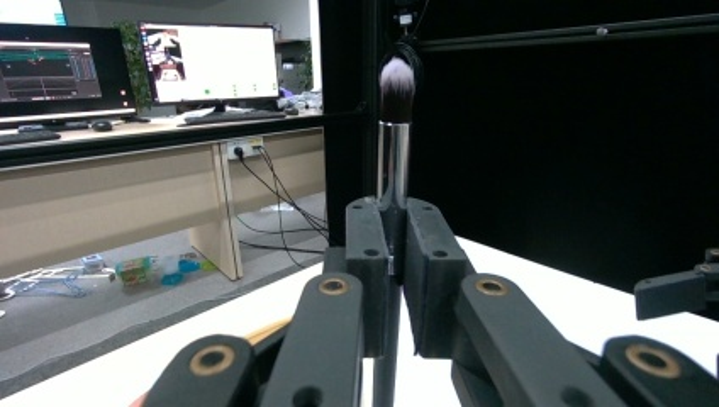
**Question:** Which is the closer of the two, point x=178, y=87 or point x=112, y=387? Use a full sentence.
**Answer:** Comparing point x=178, y=87 with point x=112, y=387, the nearer to the camera is point x=112, y=387.

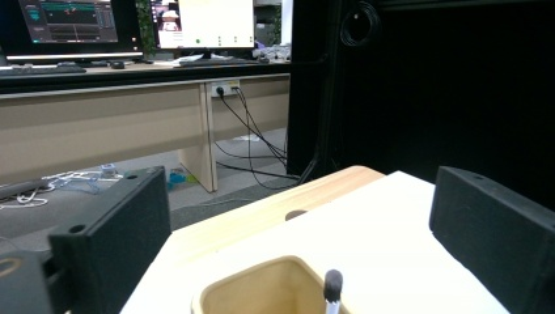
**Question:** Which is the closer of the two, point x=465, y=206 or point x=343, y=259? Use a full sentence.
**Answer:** Comparing point x=465, y=206 with point x=343, y=259, the nearer to the camera is point x=465, y=206.

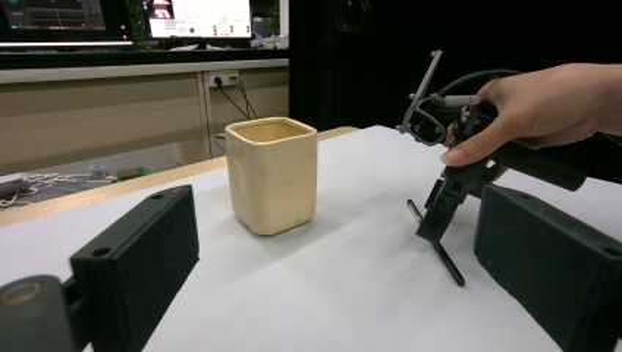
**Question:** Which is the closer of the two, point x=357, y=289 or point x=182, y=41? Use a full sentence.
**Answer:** Comparing point x=357, y=289 with point x=182, y=41, the nearer to the camera is point x=357, y=289.

